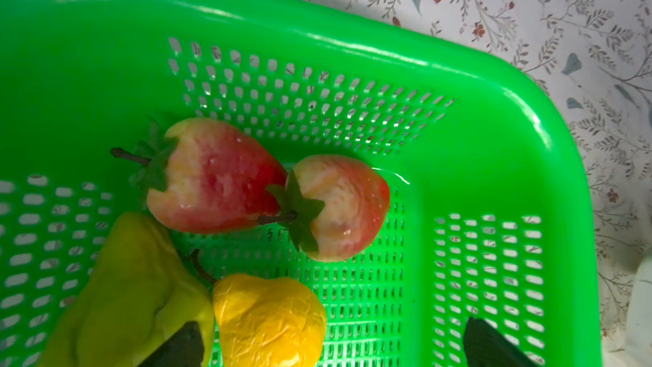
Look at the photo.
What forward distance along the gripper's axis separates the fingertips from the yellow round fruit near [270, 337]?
About 0.8 inches
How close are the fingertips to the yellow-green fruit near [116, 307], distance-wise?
About 3.5 inches
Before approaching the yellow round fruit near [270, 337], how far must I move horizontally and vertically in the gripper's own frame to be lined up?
Left by 1.1 inches, then down by 1.2 inches
